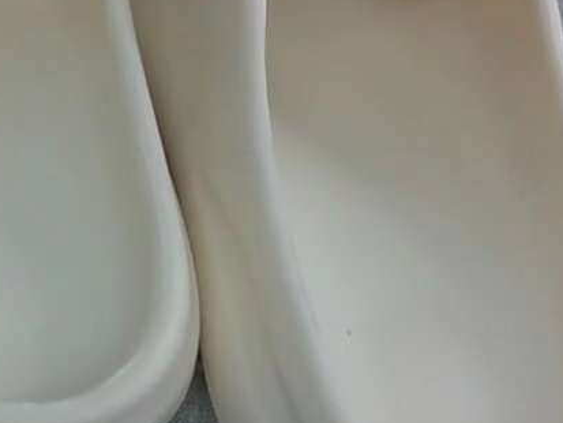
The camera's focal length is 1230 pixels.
What's the z-distance of the surface at (191, 206) from the camera? (in millimetres) Number only.

277

I'd like the distance from the camera to the surface at (348, 55). (in millimetres) Number only.

340

Is the surface at (382, 52) less than 600 millimeters out from the lens?

yes

What's the z-distance of the surface at (216, 247) from the camera? (in millimetres) Number only.

264

Would you say the surface at (454, 145) is behind the surface at (237, 325), depth-wise, from the camera's view?

yes

How much distance lies between the surface at (74, 304) and the surface at (216, 247), point to point? (in millimetres) Number only.

36

the depth at the surface at (74, 304)? (in millimetres) Number only.

243

